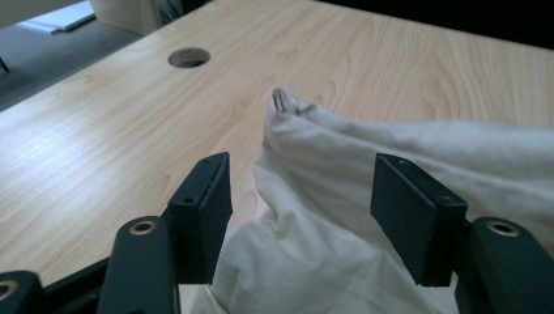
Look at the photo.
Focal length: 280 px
Now find how far the point at (73, 177) is from the point at (69, 38). [centimetres] Return JSON.
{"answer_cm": 206.5}
Measure the straight-line distance from the point at (216, 198) to the point at (239, 175). [centimetres] Return JSON.
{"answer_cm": 13.3}
How distant is the point at (277, 245) from the point at (191, 127)? [centimetres] Return JSON.
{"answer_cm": 13.6}
